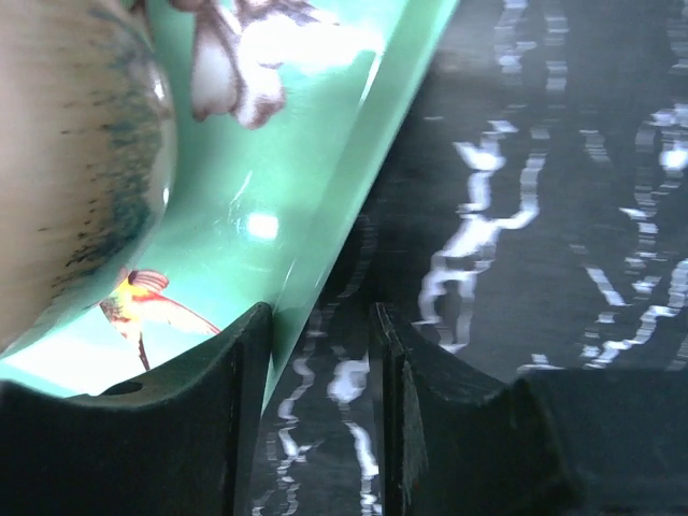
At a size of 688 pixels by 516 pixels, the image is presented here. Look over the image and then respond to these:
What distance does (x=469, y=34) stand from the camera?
11.4 cm

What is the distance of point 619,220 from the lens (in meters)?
0.13

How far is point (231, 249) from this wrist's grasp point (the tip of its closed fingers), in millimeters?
37

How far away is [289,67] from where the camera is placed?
122 millimetres

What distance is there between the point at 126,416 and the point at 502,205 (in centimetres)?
12.0

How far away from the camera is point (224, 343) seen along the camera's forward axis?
101 mm

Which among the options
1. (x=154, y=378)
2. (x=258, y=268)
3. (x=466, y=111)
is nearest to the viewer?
(x=154, y=378)

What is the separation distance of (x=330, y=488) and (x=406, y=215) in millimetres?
126

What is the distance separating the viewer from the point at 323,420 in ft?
0.56

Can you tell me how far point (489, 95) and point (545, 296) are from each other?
0.07 m

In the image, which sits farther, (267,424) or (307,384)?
(307,384)

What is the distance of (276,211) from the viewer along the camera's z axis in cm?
13.9

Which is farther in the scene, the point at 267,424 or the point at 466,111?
the point at 466,111

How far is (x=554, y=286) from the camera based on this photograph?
0.14 m

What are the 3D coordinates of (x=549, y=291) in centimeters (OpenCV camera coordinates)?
(6.9, 1.0, 14.1)

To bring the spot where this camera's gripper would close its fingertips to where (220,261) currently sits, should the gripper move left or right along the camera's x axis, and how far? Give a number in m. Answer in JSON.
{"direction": "left", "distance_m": 0.035}

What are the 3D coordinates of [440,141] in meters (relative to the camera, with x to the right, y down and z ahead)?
(0.028, -0.036, 0.126)

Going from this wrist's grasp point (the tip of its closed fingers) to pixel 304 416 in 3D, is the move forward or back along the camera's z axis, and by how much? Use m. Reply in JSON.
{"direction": "forward", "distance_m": 0.020}

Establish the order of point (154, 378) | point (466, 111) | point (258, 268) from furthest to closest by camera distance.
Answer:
point (258, 268) → point (466, 111) → point (154, 378)

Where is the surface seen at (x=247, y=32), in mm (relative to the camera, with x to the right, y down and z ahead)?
(-28, -65, 119)

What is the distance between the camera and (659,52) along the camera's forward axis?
0.11m

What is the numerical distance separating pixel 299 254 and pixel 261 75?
2.24 inches

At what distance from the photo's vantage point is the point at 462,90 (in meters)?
0.12

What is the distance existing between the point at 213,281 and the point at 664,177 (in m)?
0.15

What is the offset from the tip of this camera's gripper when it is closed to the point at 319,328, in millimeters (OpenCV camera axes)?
(-1, 7, 5)

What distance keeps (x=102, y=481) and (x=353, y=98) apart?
0.375 ft

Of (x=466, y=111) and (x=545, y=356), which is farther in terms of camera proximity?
(x=545, y=356)
